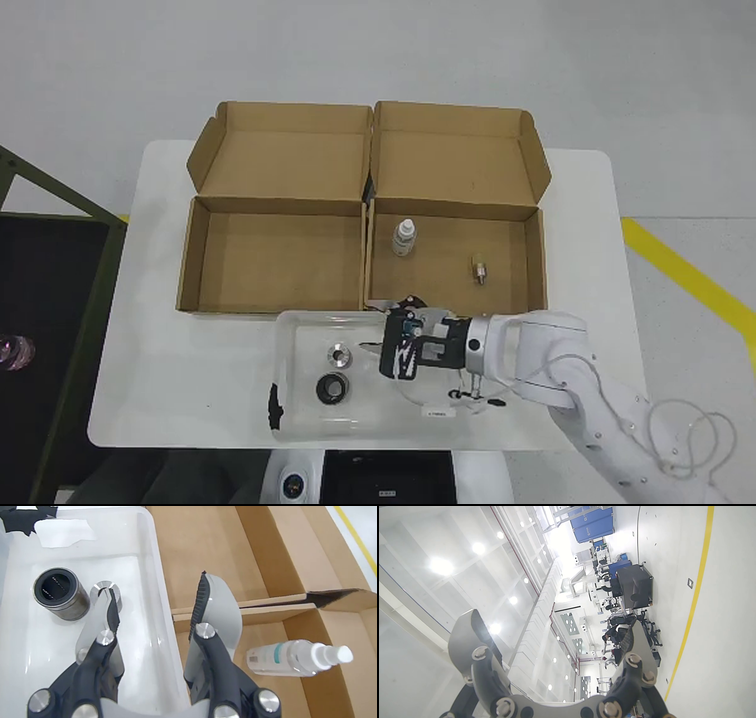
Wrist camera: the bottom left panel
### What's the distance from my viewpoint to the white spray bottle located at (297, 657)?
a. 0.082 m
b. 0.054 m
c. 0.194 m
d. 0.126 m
c

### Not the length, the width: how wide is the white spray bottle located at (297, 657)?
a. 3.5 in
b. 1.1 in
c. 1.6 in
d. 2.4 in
c

